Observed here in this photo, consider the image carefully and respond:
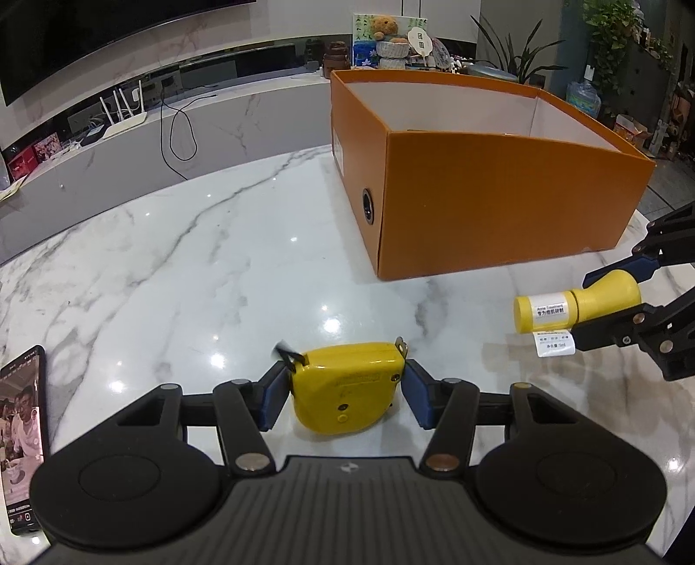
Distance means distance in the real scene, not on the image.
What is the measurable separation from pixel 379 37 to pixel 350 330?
147.4 cm

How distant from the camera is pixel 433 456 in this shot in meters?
0.061

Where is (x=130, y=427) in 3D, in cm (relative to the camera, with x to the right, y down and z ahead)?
(-5.5, 3.4, 6.3)

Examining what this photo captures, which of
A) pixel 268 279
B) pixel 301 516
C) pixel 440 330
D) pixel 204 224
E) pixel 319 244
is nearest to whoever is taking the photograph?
pixel 301 516

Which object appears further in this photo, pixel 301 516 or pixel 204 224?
pixel 204 224

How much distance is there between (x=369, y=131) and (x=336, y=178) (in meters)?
0.160

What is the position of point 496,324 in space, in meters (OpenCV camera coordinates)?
(0.107, 0.024, 0.219)

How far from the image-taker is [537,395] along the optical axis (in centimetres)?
8.4

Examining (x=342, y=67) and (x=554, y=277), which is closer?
(x=554, y=277)

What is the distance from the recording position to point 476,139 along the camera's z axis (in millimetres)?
165

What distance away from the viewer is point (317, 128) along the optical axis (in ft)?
4.037

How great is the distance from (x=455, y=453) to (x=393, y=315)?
0.541ft

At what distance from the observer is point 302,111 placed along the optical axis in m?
1.148

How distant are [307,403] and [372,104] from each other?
1.081ft

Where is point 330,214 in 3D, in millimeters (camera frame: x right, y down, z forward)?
(-18, -73, 305)

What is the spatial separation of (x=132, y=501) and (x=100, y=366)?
0.216 meters

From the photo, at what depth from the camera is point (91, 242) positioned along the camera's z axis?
11.58 inches

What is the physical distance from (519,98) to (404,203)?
320 millimetres

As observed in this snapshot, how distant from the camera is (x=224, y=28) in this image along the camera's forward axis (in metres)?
0.952

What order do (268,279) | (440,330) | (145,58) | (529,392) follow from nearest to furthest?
1. (529,392)
2. (440,330)
3. (268,279)
4. (145,58)

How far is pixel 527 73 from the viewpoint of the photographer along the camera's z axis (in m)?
1.302

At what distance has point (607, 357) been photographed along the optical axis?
0.193 meters

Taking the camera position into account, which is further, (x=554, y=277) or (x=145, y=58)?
(x=145, y=58)
